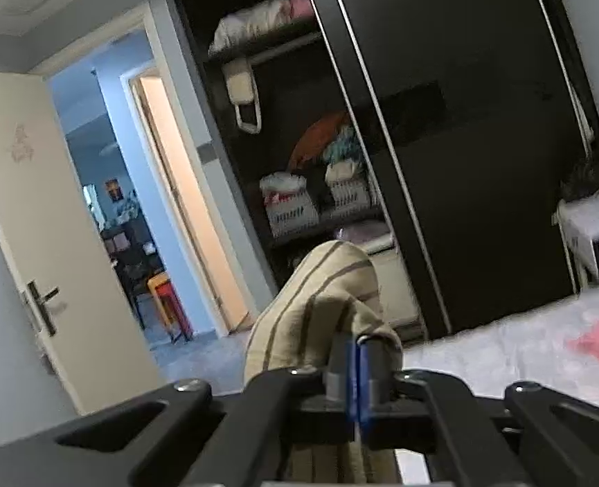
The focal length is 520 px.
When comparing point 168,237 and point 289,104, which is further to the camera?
point 168,237

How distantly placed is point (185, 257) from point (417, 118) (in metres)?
2.199

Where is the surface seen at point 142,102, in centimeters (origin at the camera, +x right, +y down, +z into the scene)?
(-124.2, -107.7, 383.7)

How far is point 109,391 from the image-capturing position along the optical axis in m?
2.365

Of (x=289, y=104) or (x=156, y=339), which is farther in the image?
(x=156, y=339)

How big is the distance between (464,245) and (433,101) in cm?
68.6

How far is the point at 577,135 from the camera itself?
211.9 cm

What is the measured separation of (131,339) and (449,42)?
7.248 feet

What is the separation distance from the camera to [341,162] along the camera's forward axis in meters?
2.589

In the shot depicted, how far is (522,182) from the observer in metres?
2.218

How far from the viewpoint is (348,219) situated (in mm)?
2596

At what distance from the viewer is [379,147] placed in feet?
7.741

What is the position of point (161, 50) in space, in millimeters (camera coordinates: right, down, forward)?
(-711, -951, 2426)

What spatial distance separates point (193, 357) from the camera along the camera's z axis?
3714 mm

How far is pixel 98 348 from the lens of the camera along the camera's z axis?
241.9 centimetres

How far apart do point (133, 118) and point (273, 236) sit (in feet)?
5.953

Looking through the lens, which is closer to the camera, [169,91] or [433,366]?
[433,366]

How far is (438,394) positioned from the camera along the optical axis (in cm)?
8.6

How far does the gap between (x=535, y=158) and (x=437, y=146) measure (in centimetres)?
46.2

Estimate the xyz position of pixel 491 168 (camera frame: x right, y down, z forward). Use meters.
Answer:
(0.872, -0.341, 2.244)

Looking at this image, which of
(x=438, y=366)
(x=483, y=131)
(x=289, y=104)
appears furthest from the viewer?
(x=289, y=104)

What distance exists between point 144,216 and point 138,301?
0.693 m

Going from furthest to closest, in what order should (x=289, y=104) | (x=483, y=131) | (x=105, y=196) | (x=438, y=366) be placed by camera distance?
(x=105, y=196)
(x=289, y=104)
(x=483, y=131)
(x=438, y=366)
